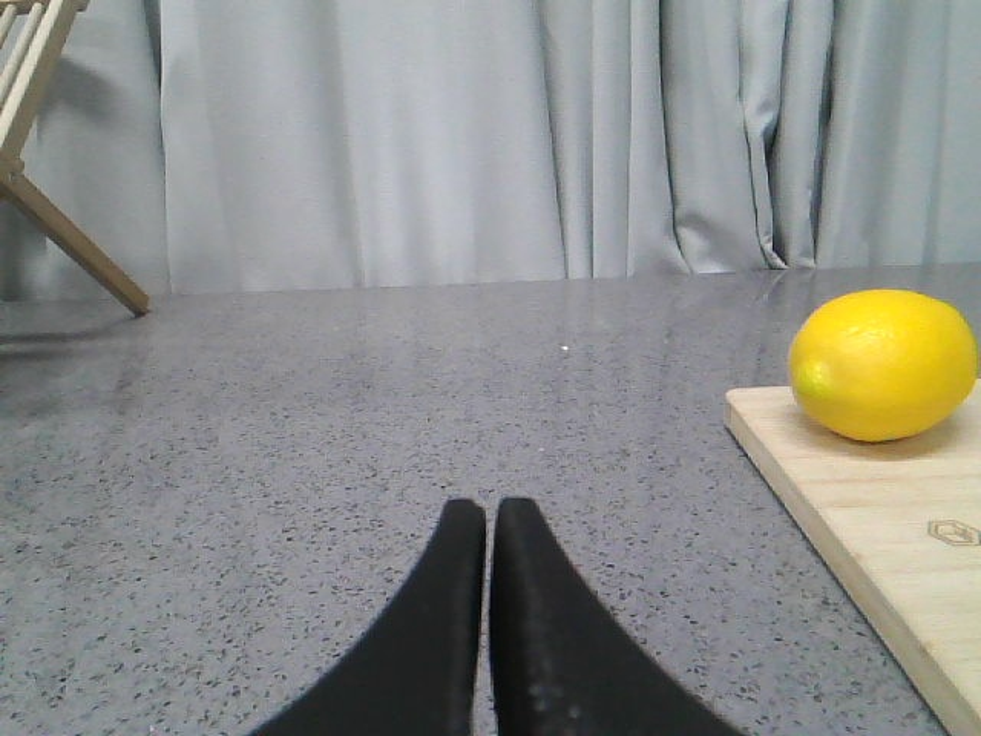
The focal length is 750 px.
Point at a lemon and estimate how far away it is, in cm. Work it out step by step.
Location: (883, 359)
Edges: (882, 290), (882, 439)
Span in pixels = 439 - 290 = 149 px
Physical span ~ 6.4 cm
Distance from the camera = focal length * physical span / span in pixels = 750 * 6.4 / 149 = 32.2 cm
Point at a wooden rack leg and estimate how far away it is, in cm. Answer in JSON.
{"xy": [19, 187], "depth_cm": 50.5}
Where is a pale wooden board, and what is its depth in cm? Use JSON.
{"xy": [863, 502], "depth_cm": 28.6}
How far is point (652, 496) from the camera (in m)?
0.332
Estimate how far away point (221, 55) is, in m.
0.651
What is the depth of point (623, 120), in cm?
66.1
